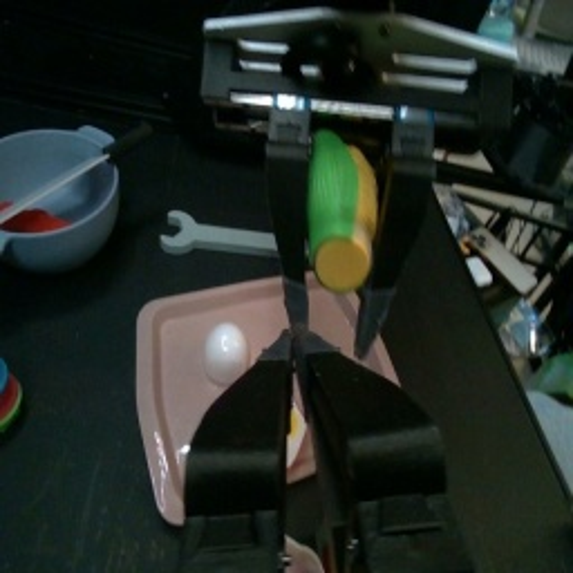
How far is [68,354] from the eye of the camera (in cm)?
29.3

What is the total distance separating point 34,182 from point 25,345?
0.139 metres

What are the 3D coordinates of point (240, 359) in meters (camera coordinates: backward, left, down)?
(-0.302, 0.040, 0.045)

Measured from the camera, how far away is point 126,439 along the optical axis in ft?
0.880

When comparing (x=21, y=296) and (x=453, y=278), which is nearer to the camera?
(x=21, y=296)

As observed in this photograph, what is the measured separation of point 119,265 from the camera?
1.159 feet

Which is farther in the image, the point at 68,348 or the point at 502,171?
the point at 502,171

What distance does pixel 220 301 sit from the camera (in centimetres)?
34.9

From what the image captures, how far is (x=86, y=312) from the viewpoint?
318mm

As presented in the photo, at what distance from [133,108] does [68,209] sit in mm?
181

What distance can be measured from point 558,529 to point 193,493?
38.8 cm

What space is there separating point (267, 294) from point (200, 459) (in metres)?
0.300

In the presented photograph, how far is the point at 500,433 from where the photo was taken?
1.176 feet

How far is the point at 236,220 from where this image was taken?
0.426 meters

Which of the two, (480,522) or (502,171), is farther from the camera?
(502,171)

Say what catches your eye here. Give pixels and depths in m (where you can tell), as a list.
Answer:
- white toy wrench (207, 231)
- black table (92, 339): 0.305 m
- cob (339, 209)
- blue bowl (52, 195)
- pinkish board (207, 406)

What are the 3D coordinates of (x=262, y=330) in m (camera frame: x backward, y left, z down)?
(-0.349, 0.024, 0.031)

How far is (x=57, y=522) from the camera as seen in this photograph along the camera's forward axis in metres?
0.232
